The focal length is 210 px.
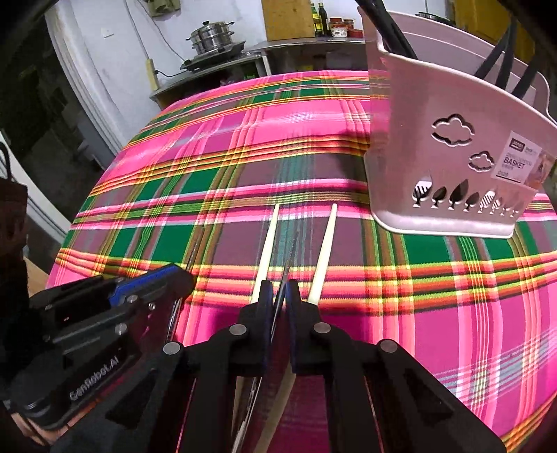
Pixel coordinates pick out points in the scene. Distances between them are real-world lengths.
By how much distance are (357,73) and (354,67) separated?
3.373 feet

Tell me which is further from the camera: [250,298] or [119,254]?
[119,254]

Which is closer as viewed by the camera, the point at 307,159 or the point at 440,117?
the point at 440,117

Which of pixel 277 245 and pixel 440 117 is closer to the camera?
pixel 440 117

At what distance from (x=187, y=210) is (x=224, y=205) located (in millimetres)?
40

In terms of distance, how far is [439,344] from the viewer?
84mm

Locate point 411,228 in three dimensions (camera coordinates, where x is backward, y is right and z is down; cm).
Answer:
(-12.6, 9.1, -0.4)

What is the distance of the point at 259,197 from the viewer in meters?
0.176

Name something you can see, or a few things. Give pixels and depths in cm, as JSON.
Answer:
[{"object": "pink basket", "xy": [435, 164], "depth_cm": 8.6}]

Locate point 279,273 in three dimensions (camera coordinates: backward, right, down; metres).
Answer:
(-0.134, 0.001, 0.024)

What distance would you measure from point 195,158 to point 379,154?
8.17 inches

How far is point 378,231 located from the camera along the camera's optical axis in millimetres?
134

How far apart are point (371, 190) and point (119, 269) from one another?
24.2 cm

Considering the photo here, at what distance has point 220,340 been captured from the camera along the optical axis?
71mm

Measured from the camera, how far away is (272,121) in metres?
0.247

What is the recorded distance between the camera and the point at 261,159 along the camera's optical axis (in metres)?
0.205

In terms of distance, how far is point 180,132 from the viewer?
0.306 meters

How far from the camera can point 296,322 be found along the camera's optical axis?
0.084 metres
